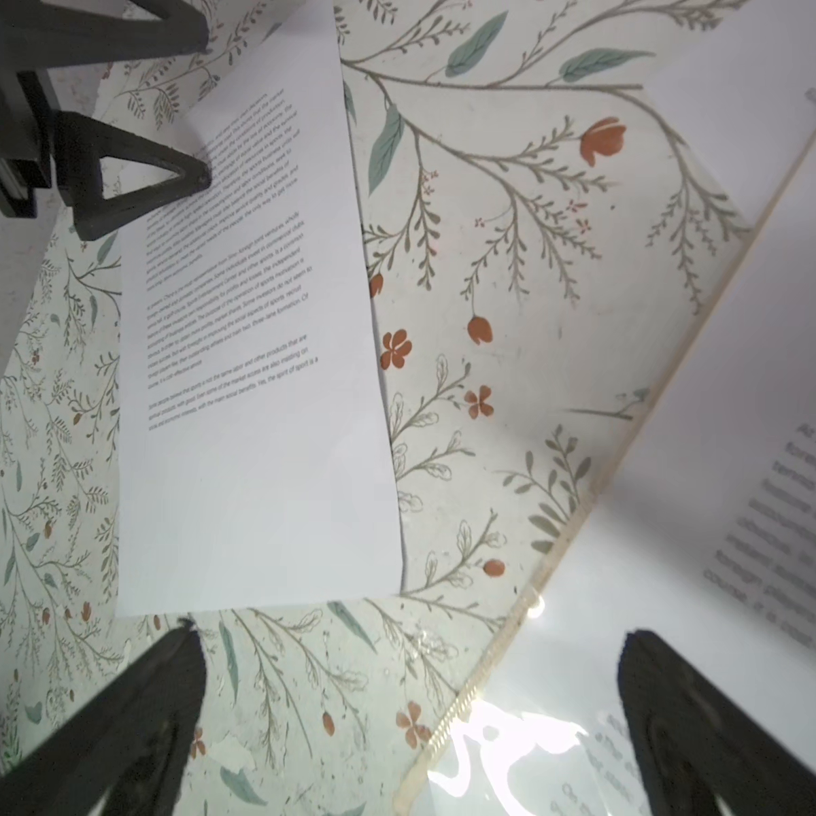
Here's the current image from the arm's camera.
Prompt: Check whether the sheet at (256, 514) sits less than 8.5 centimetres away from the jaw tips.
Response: no

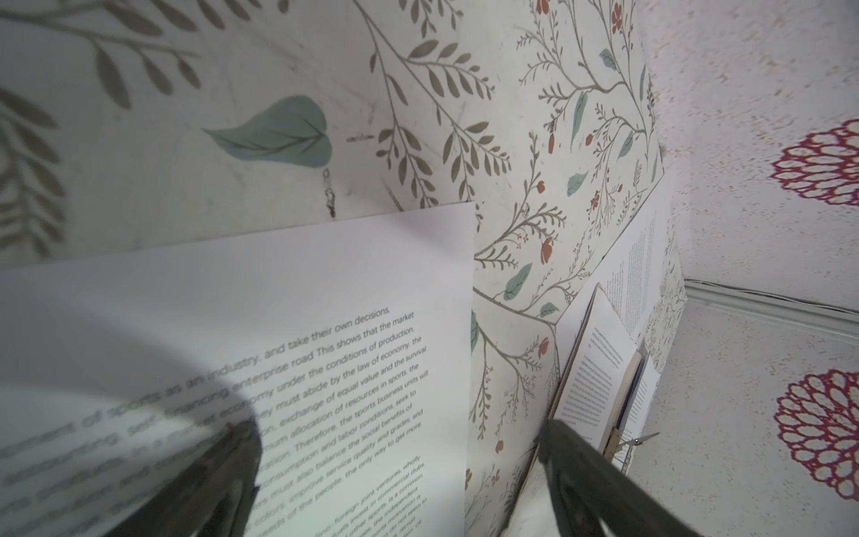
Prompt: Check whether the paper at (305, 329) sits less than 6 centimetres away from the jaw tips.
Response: yes

